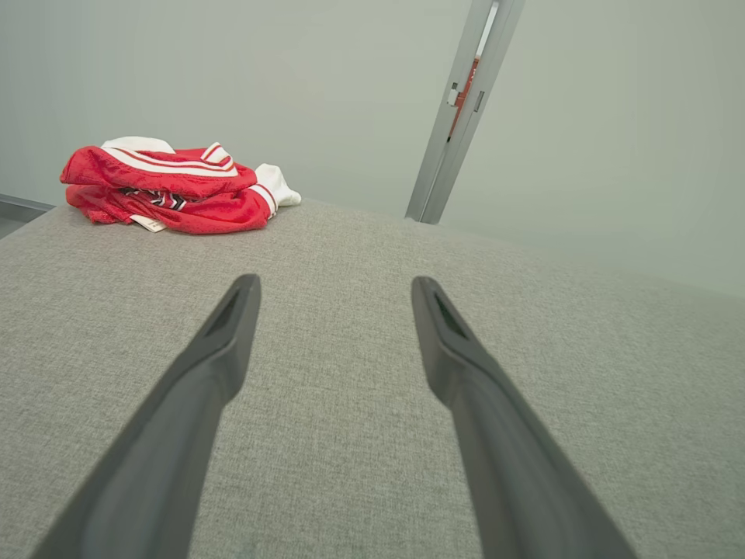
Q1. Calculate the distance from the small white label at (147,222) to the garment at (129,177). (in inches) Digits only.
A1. 1.6

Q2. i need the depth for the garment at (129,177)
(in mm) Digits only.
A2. 333

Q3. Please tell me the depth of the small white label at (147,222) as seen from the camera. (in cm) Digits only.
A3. 34.5

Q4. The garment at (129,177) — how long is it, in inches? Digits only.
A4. 9.0

